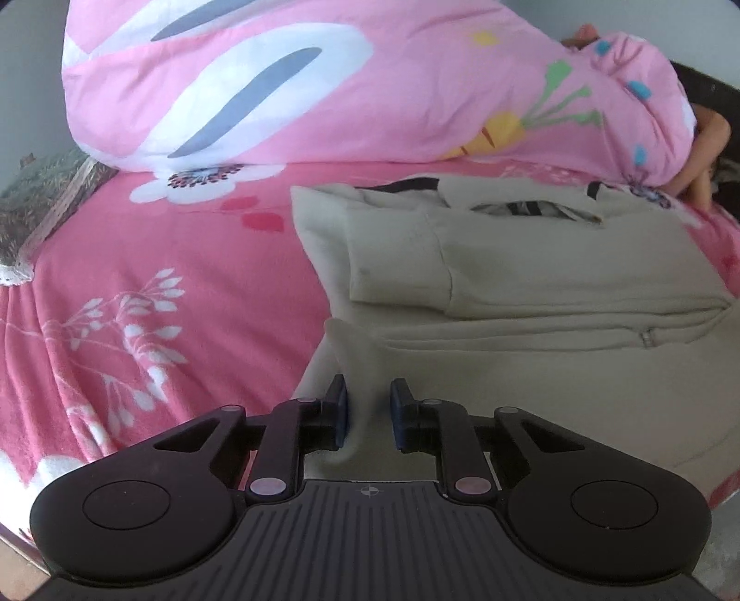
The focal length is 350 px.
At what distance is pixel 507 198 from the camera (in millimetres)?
312

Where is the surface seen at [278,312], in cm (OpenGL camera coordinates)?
(-5.9, -0.5, -21.8)

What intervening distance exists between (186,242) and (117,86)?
30.7 cm

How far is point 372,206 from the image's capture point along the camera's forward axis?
0.888ft

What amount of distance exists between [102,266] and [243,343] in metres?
0.207

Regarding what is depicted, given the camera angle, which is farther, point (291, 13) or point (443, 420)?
point (291, 13)

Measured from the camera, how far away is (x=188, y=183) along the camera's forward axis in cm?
43.0

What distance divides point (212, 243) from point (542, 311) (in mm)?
266

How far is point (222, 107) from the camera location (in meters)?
0.373

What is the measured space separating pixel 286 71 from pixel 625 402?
48.0cm

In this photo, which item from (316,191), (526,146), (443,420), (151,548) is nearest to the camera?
(151,548)

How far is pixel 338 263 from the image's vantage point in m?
0.228

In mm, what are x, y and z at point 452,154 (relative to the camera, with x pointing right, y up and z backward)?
(115, 213, -454)

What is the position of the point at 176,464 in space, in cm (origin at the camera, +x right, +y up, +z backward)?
(-4.2, -3.5, -6.1)

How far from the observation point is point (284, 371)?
182mm

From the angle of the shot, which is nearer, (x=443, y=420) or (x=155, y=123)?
(x=443, y=420)

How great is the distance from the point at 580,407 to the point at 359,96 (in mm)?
411

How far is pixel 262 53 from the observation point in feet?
1.161

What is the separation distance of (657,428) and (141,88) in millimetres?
632

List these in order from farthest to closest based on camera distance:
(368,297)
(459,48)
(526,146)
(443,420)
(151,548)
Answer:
(526,146) → (459,48) → (368,297) → (443,420) → (151,548)

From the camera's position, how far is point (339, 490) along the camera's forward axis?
2.45 inches

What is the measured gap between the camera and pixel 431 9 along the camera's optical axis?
382 millimetres

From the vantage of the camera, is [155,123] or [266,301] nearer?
[266,301]
